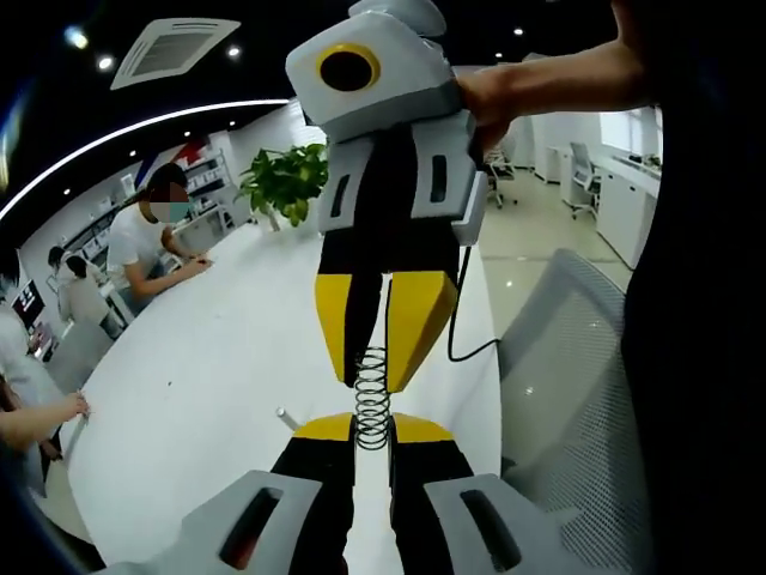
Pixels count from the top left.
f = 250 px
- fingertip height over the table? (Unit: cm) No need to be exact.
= 16
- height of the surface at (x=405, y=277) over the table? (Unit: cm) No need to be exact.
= 23
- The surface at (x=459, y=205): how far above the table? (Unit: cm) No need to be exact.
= 25
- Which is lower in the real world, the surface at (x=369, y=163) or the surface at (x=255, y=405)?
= surface at (x=255, y=405)
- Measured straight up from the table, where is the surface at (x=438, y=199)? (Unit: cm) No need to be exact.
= 25
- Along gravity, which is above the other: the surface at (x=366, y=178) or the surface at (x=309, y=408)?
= surface at (x=366, y=178)
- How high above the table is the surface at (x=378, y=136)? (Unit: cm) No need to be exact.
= 28
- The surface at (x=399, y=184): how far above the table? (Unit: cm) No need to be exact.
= 25
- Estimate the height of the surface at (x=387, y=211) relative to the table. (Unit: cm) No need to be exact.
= 24
